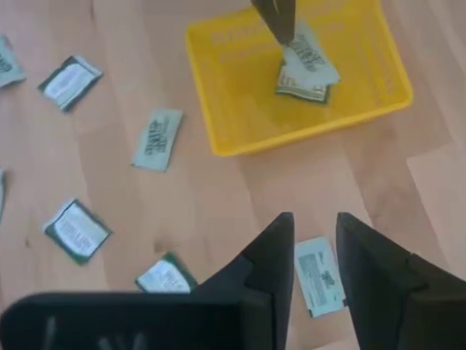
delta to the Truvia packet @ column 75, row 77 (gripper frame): 8.4 inches to the left; 1.5 inches up; 8.8 inches forward
